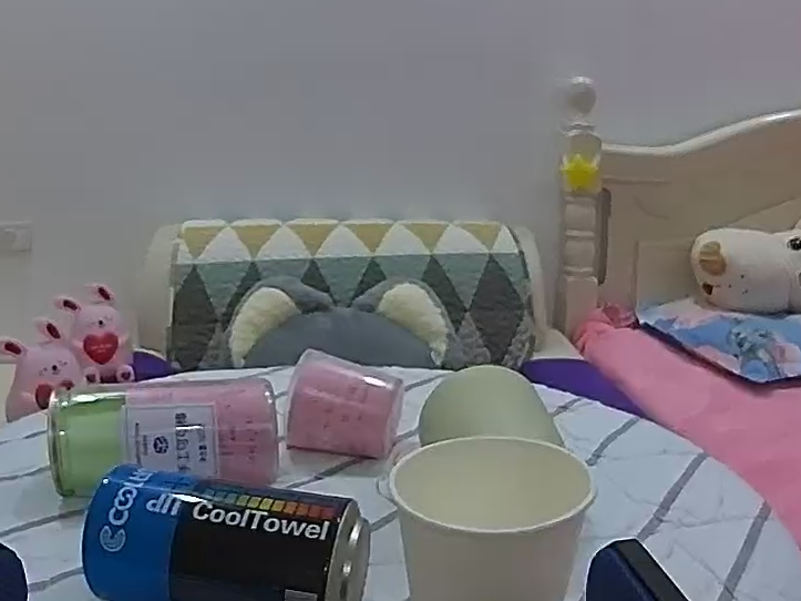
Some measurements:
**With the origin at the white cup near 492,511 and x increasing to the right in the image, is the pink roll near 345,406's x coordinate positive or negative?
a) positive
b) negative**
b

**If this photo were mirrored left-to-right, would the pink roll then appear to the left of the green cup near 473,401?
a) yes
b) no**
b

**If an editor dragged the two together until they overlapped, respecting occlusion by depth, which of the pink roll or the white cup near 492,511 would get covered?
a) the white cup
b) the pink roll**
b

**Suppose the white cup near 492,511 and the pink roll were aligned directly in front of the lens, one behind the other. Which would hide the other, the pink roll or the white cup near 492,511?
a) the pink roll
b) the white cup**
b

